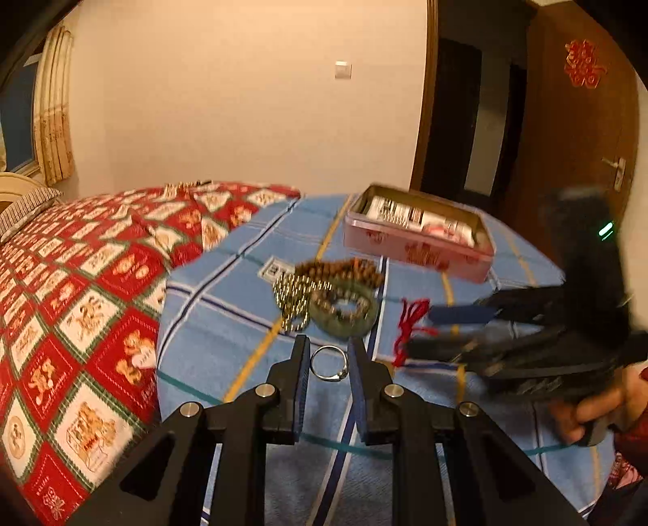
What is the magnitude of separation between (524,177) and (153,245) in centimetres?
184.9

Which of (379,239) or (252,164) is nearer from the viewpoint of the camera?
(379,239)

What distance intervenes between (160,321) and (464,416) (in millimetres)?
236

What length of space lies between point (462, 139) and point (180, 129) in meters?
2.811

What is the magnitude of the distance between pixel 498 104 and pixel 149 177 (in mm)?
3637

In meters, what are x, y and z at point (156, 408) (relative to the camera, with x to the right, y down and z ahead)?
(-0.147, 0.111, 0.156)

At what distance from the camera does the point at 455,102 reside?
199.0cm

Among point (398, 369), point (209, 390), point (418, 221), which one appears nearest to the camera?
point (209, 390)

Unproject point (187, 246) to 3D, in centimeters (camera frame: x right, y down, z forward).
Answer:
(-19.2, -4.5, 30.4)

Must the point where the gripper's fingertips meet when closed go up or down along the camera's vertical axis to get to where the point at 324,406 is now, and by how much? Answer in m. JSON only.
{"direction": "down", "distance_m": 0.048}

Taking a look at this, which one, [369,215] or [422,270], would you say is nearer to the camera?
[422,270]

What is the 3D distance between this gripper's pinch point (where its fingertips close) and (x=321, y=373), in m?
0.052

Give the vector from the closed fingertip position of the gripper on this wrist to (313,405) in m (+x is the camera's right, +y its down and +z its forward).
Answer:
(-0.009, 0.047, 0.017)

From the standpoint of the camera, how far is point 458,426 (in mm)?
63

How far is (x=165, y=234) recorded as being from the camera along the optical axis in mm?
316

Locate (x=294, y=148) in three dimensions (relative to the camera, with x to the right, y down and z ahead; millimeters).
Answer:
(-185, -743, 1268)

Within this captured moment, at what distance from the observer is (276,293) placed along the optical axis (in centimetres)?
22.6

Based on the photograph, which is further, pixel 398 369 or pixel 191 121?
pixel 191 121

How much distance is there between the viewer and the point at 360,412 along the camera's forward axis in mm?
80

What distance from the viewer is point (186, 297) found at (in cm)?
19.6

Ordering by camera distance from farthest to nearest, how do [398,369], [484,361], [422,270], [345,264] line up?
[422,270] → [345,264] → [398,369] → [484,361]

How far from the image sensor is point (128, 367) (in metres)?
0.161

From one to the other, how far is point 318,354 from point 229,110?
1.524m

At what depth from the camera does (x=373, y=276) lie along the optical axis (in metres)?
0.251

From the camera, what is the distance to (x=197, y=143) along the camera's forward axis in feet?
4.153

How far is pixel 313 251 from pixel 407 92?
125.3cm

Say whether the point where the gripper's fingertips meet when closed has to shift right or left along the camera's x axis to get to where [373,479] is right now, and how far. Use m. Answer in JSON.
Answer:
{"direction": "right", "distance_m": 0.026}
